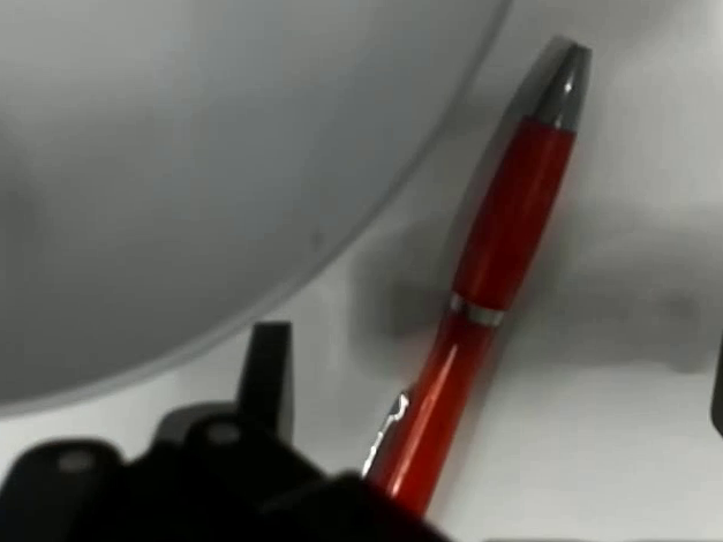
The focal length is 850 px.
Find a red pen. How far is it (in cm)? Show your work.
Location: (510, 225)
Endpoints: (458, 263), (519, 289)
Span in the image = √((519 − 458)² + (289 − 263)²) = 66 px
True span ≈ 1.3 cm
Distance = focal length × true span ÷ span in the image = 850 × 1.3 ÷ 66 = 16.7 cm
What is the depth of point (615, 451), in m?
0.192
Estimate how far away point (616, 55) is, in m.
0.162
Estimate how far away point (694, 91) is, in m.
0.164
